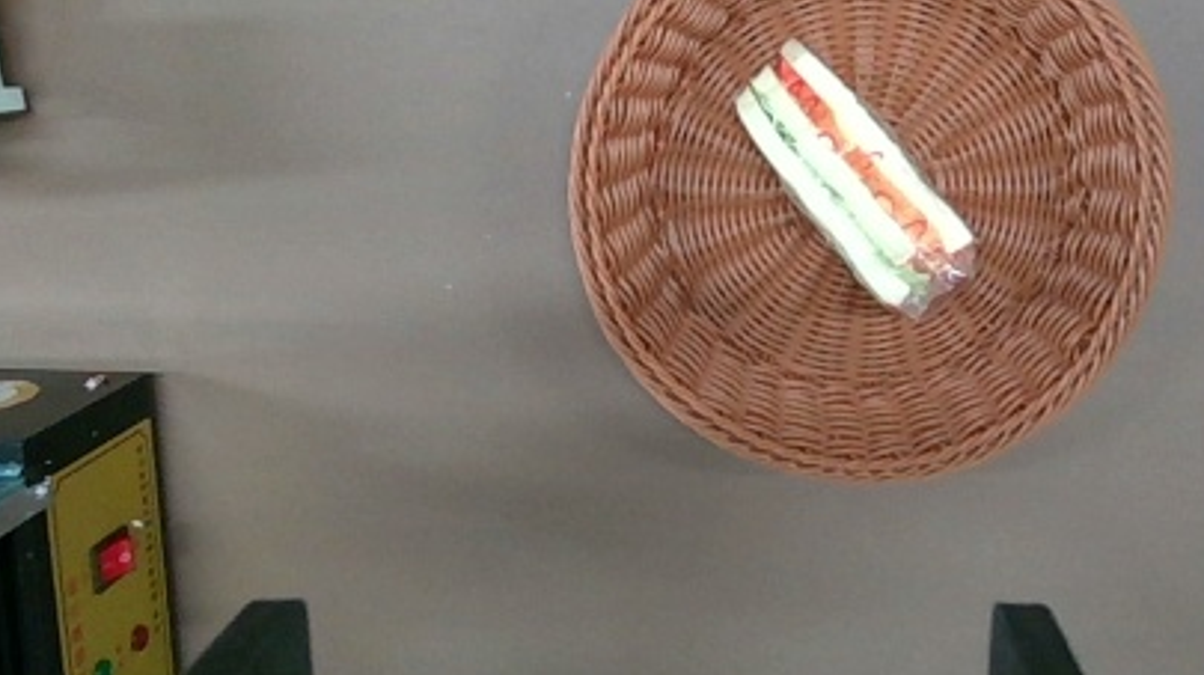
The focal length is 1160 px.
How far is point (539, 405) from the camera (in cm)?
64.6
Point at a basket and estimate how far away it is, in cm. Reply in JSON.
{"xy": [991, 55], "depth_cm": 58.9}
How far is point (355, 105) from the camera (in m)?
0.618
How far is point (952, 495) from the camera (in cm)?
64.8
